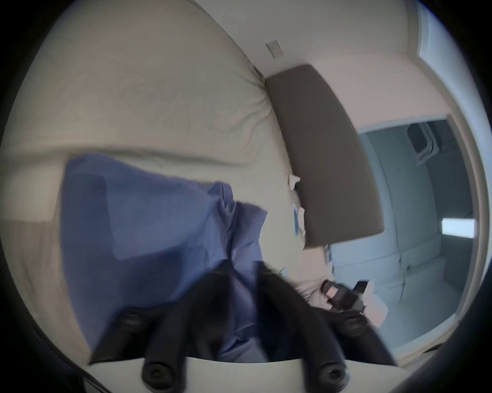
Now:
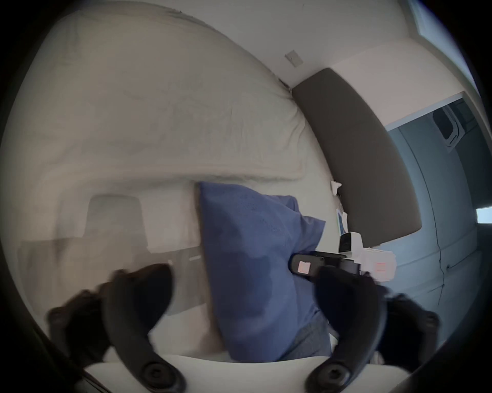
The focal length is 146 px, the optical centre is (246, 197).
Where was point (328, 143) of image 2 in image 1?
[292, 136]
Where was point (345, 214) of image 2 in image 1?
[302, 210]
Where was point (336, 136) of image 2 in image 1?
[302, 130]
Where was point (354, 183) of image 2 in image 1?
[315, 179]
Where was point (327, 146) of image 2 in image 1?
[291, 139]
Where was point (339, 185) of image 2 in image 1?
[298, 179]
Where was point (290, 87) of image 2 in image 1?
[263, 77]
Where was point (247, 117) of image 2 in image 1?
[187, 89]
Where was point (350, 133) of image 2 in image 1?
[318, 129]
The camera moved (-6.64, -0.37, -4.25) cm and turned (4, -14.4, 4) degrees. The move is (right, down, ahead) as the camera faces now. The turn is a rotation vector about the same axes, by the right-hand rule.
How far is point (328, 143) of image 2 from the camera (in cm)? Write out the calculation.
Same point in image 1: (292, 136)
Lens distortion: too large to triangulate
Depth by eye ≈ 85.8 cm
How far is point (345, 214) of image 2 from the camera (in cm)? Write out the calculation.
Same point in image 1: (302, 210)
Lens distortion: too large to triangulate
Depth by eye ≈ 73.0 cm
